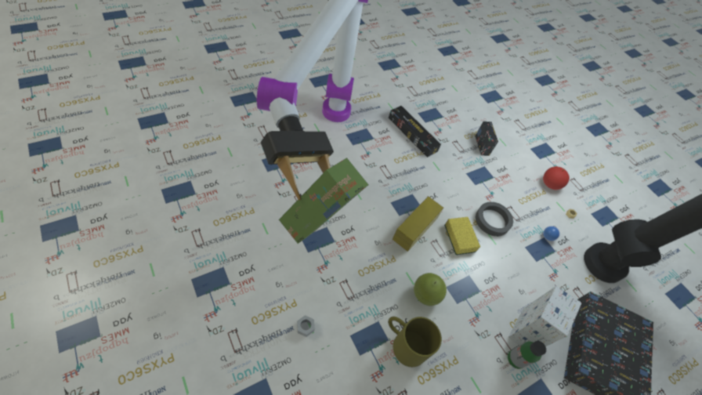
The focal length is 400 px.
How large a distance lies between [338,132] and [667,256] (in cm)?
105.8

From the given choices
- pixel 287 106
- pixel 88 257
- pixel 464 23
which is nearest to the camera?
pixel 287 106

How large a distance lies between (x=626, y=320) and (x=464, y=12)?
1414mm

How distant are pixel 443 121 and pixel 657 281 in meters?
0.782

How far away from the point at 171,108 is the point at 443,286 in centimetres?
96.8

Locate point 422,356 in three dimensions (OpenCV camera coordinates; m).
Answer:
(0.149, 0.331, 0.837)

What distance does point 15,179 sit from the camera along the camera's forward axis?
1.048m

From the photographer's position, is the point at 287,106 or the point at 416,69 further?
the point at 416,69

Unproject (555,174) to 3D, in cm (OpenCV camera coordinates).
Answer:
(62.6, -7.1, 123.6)

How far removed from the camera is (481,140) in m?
1.323

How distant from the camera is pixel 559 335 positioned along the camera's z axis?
33.92 inches

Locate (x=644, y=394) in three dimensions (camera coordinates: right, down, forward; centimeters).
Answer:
(65.0, 43.7, 89.4)

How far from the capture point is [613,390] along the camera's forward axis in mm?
890

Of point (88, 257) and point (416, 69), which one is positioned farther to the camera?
point (416, 69)

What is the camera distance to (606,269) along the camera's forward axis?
1.099 m

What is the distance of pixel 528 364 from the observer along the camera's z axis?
35.67 inches

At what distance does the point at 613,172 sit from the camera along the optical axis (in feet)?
4.474

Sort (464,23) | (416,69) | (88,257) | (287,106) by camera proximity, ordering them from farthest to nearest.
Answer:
(464,23) → (416,69) → (88,257) → (287,106)

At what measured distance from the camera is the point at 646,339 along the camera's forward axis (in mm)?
969

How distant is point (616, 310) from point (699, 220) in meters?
0.278

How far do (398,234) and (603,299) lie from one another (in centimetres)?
53.7

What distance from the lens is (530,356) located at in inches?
34.79

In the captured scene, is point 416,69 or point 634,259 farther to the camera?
point 416,69
